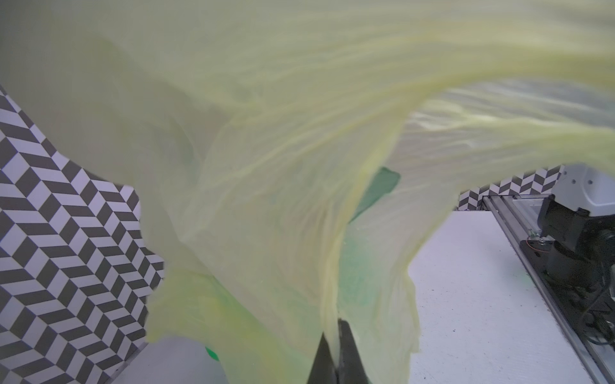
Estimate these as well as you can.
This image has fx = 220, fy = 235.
Prompt: depth check: the spot at (x=132, y=265) beyond the spot at (x=459, y=222)?
Response: Nope

Prompt: Relative to the camera, is the spot at (x=454, y=367) nearer than the spot at (x=464, y=303)?
Response: Yep

Prompt: So how far away from us is the spot at (x=456, y=270) in this picture? Reply in plain English.
Response: I'd say 16.6 in.

Prompt: depth from camera for the spot at (x=174, y=365)
Reply in plain English.
Response: Depth: 14.5 in.

Prompt: Where along the depth axis is the spot at (x=426, y=365), counting from the camera? Reply in plain English.
Response: Depth: 11.9 in.

Prompt: How far off is the spot at (x=454, y=367) from the spot at (x=464, y=303)? Reply in plain English.
Response: It's about 4.2 in.

